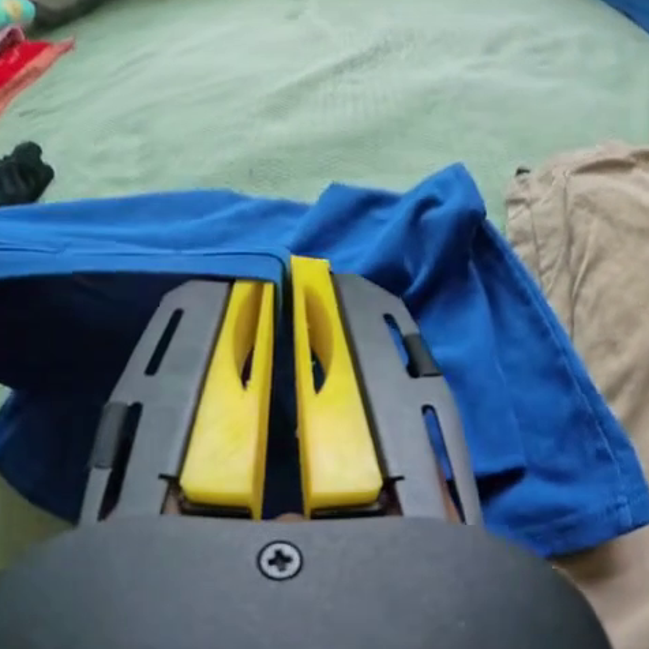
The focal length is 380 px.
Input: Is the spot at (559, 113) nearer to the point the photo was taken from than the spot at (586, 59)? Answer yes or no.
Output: Yes
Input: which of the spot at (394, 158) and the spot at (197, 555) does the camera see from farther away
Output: The spot at (394, 158)
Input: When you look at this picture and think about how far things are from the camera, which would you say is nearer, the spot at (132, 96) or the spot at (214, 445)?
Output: The spot at (214, 445)
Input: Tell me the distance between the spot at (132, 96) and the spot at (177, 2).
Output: ~702 mm
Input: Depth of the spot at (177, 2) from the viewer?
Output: ~870 mm
